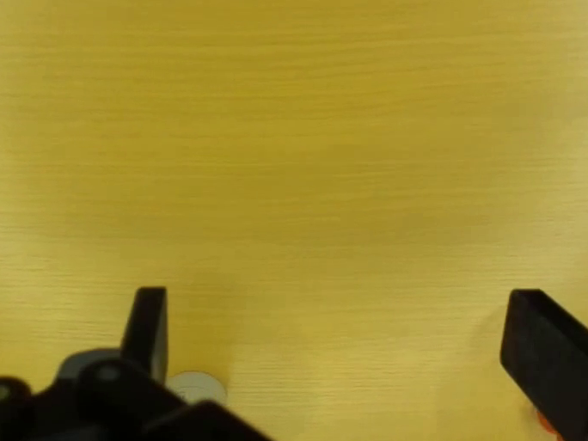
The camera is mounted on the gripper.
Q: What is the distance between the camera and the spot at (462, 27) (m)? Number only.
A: 0.457
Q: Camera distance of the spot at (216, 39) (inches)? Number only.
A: 17.7
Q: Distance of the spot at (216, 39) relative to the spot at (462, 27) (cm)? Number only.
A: 17.2
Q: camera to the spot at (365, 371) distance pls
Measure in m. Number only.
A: 0.585
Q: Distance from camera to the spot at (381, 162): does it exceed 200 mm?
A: yes
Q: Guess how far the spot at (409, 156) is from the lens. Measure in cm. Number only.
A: 49.6
